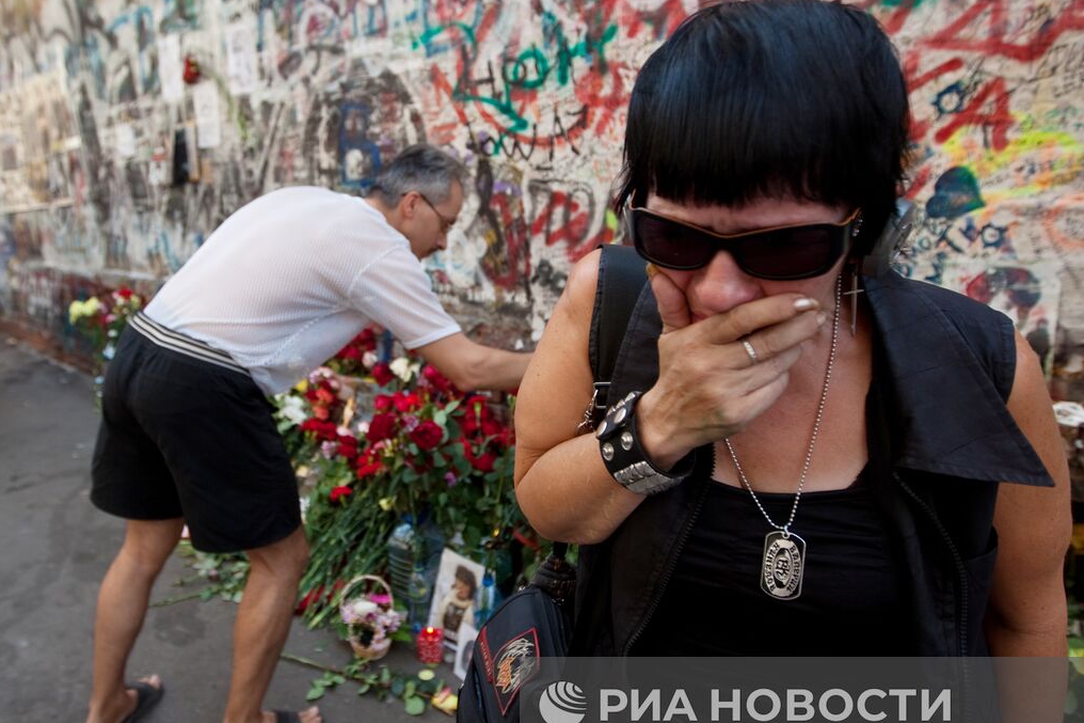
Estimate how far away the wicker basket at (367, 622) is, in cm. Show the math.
Edge pixels: (370, 573), (370, 660)
Real span ≈ 36.2 cm
Span in the image = 660 - 573 = 87 px
Focal length ≈ 790 px
Distance from the camera = focal length · real span / span in the image = 790 · 36.2 / 87 = 328.7 cm
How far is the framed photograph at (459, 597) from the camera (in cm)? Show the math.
Edge pixels: (472, 560), (454, 647)
Real span ≈ 36.6 cm
Span in the image = √((472 - 454)² + (647 - 560)²) = 89 px
Distance from the camera = focal length · real span / span in the image = 790 · 36.6 / 89 = 324.9 cm
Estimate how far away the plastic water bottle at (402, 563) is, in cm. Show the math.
Edge pixels: (410, 515), (410, 609)
Real span ≈ 40.9 cm
Span in the image = 609 - 515 = 94 px
Distance from the camera = focal length · real span / span in the image = 790 · 40.9 / 94 = 343.7 cm
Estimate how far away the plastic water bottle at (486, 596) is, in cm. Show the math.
Edge pixels: (487, 569), (475, 630)
Real span ≈ 25.1 cm
Span in the image = √((487 - 475)² + (630 - 569)²) = 62 px
Distance from the camera = focal length · real span / span in the image = 790 · 25.1 / 62 = 319.8 cm
